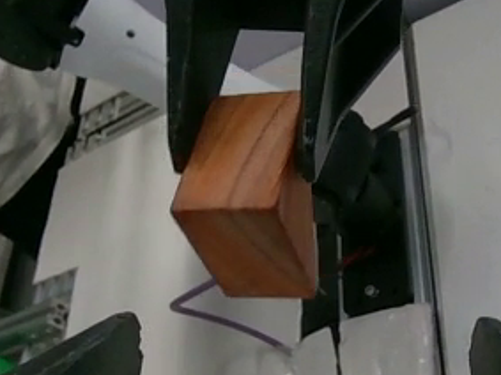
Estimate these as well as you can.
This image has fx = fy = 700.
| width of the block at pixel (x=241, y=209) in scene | 39 mm |
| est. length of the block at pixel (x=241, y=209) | 57 mm |
